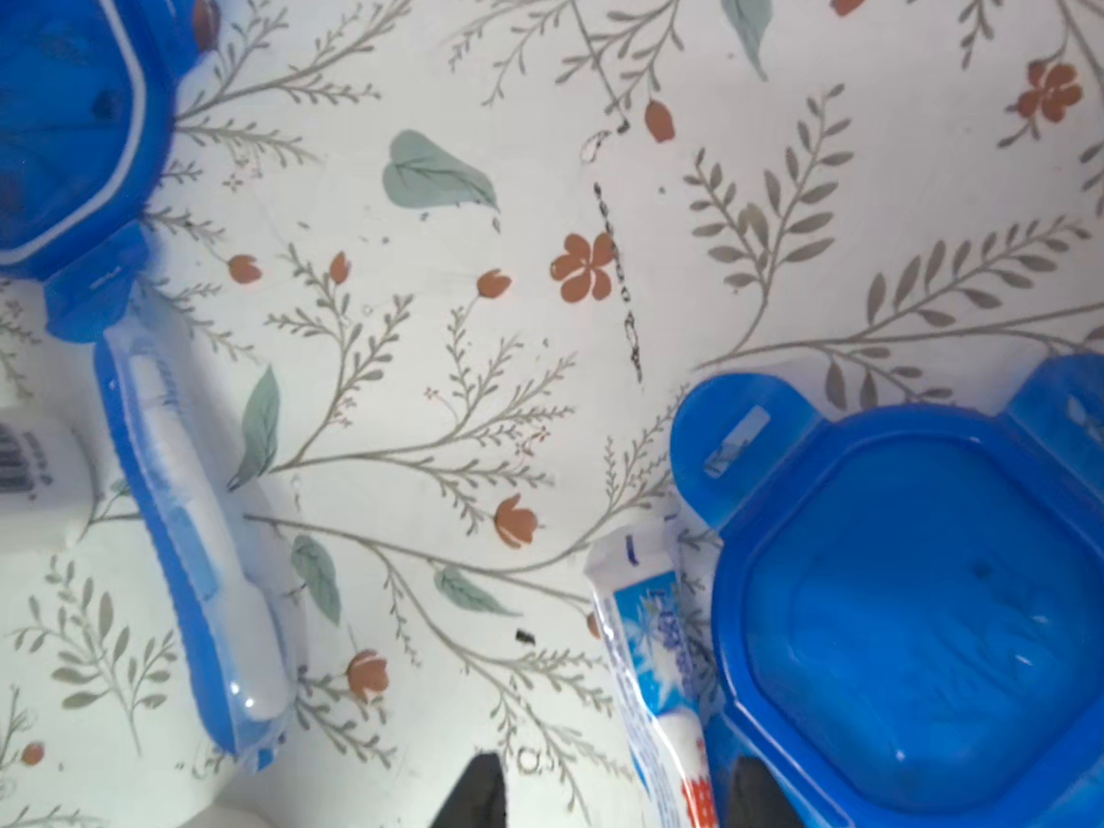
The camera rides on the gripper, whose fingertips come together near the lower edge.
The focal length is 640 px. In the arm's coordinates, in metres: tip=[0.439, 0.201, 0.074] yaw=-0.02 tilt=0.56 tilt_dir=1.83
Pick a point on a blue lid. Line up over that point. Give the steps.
Blue lid: at (926, 588)
Going straight down, the gripper lands at: (651, 709)
Error right in the picture ≈ 0.058 m
Error up in the picture ≈ 0.022 m
Picture right, in the arm's axes = (cos(yaw), sin(yaw)) = (cos(-0.02), sin(-0.02)) = (1.000, -0.020)
Picture up, in the arm's axes = (-sin(yaw), cos(yaw)) = (0.020, 1.000)
Move = error right × picture right + error up × picture up = 0.058 × (1.000, -0.020) + 0.022 × (0.020, 1.000) = (0.058, 0.021) m
New position = tip + move = (0.439, 0.201) + (0.058, 0.021) = (0.497, 0.222) m
Distance to move = √(0.058² + 0.021²) = 0.062 m
Lined up to begin with (within 0.02 m)? 0.062 ≥ 0.02, so no
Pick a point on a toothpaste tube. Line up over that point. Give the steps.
Toothpaste tube: at (633, 571)
Going straight down, the gripper lands at: (651, 709)
Error right in the picture ≈ -0.004 m
Error up in the picture ≈ 0.025 m
Picture right, in the arm's axes = (cos(yaw), sin(yaw)) = (cos(-0.02), sin(-0.02)) = (1.000, -0.020)
Picture up, in the arm's axes = (-sin(yaw), cos(yaw)) = (0.020, 1.000)
Move = error right × picture right + error up × picture up = -0.004 × (1.000, -0.020) + 0.025 × (0.020, 1.000) = (-0.004, 0.025) m
New position = tip + move = (0.439, 0.201) + (-0.004, 0.025) = (0.435, 0.226) m
Distance to move = √((-0.004)² + 0.025²) = 0.025 m
Lined up to begin with (within 0.02 m)? 0.025 ≥ 0.02, so no
